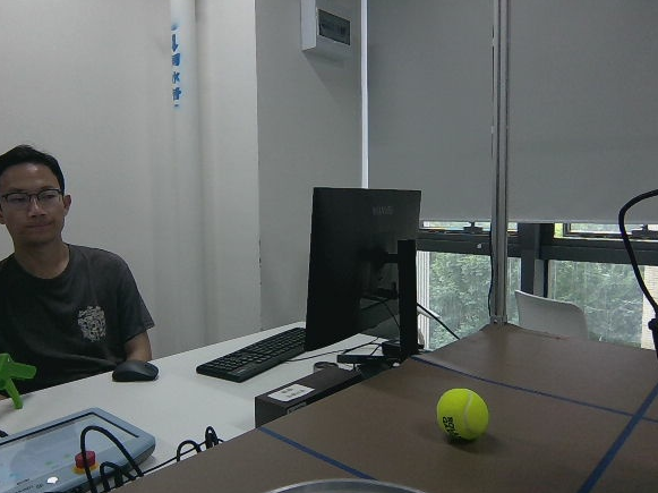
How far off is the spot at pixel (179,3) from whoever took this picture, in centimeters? 242.5 cm.
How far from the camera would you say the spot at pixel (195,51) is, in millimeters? 2478 mm.
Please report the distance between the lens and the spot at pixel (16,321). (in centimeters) 135.5 cm.
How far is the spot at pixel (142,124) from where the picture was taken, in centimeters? 248.1 cm.
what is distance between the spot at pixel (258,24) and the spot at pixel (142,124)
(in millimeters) 723 mm.
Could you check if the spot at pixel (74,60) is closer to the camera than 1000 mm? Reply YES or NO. NO.
